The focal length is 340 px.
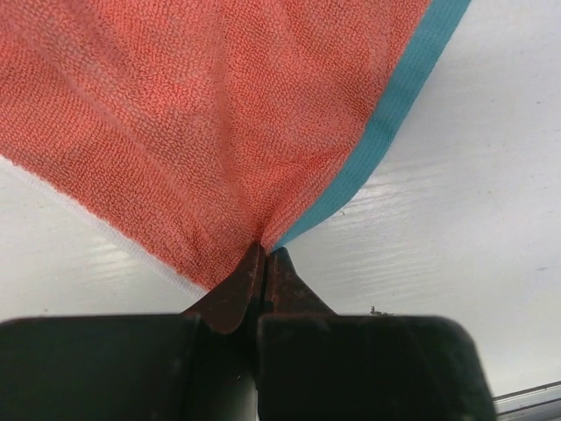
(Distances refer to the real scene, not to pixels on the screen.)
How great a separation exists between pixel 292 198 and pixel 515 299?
12.9 centimetres

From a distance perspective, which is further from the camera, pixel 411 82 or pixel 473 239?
pixel 473 239

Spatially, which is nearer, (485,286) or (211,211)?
(211,211)

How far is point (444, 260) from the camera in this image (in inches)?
6.37

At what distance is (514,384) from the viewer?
0.618ft

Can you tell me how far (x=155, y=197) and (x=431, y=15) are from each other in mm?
128

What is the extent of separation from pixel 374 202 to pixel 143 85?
10.3 centimetres

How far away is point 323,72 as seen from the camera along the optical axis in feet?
0.428

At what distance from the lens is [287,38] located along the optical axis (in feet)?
0.414

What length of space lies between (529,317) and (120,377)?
0.208 m

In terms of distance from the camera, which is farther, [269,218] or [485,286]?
[485,286]

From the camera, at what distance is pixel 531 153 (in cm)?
15.2

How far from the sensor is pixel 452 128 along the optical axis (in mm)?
145

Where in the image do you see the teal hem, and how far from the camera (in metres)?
(386, 123), 0.139 metres

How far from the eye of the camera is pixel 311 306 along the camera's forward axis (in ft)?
0.270

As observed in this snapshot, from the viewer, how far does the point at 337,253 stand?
0.507 ft

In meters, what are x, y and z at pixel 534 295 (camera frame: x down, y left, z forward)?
(0.041, -0.128, 0.173)

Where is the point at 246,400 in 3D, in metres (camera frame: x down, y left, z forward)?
(0.038, 0.007, 0.070)
